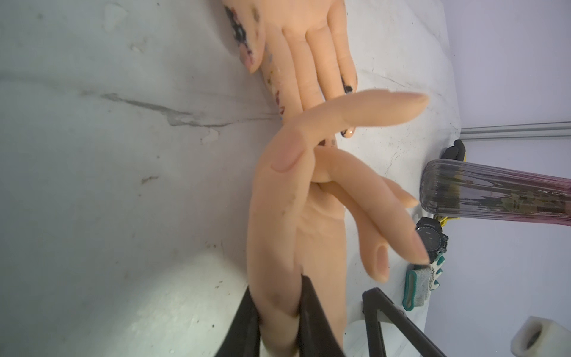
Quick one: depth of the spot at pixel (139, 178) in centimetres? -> 8.7 cm
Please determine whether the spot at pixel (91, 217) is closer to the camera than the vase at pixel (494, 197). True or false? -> True
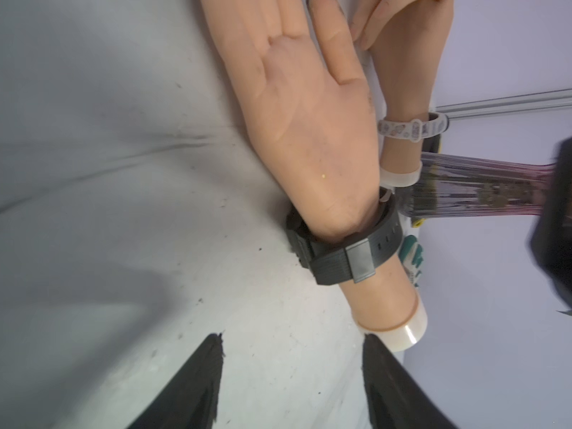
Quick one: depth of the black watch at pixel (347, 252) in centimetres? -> 12.6 cm
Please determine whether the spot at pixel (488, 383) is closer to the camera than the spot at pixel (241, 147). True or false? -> False
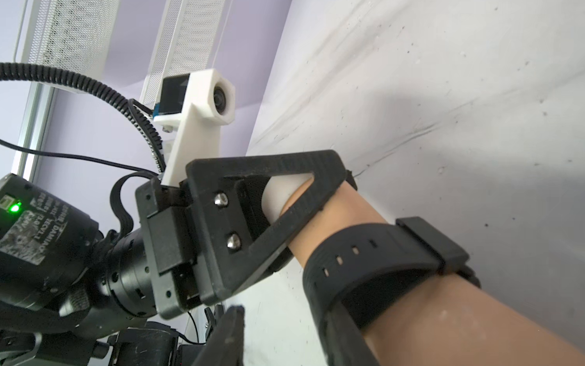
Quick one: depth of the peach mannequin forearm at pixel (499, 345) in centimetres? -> 8.1 cm
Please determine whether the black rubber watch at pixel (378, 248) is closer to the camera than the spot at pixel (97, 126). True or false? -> True
